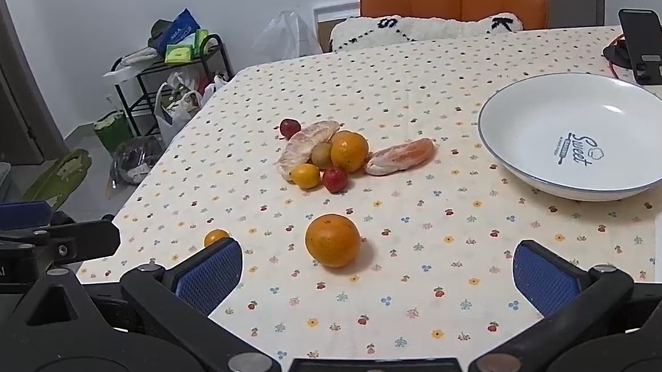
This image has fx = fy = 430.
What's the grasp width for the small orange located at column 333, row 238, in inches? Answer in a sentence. Side to side, the width of the small orange located at column 333, row 238 is about 1.7 inches.
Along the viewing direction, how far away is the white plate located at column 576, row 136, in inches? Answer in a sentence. Measured from the camera, the white plate located at column 576, row 136 is 15.7 inches away.
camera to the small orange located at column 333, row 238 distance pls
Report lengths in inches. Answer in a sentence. The camera is separated from the small orange located at column 333, row 238 by 12.1 inches.
